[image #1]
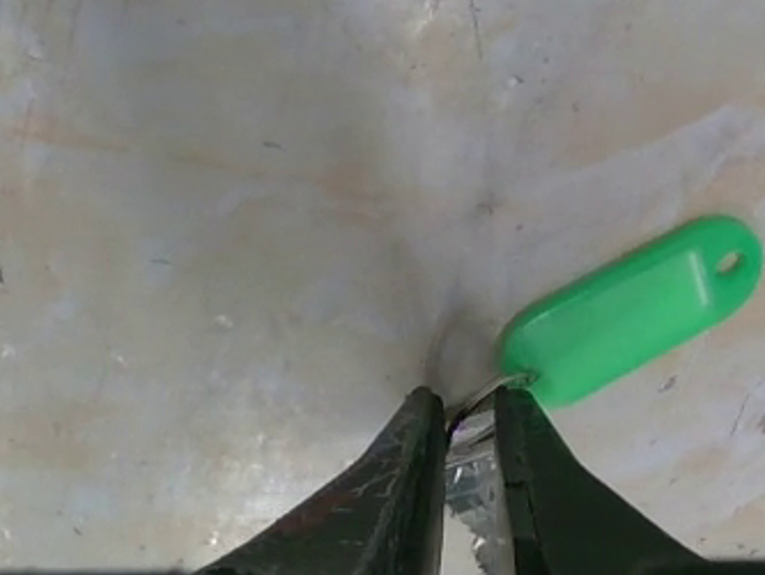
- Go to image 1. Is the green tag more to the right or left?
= right
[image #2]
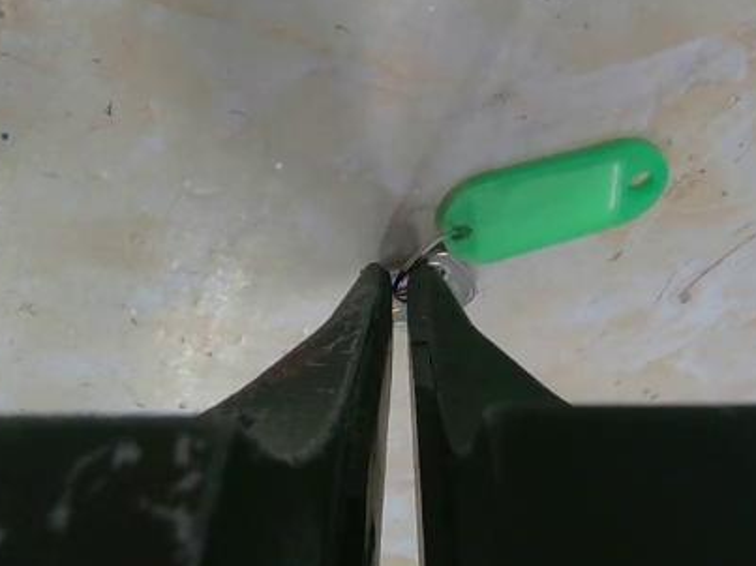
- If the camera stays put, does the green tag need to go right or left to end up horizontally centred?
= left
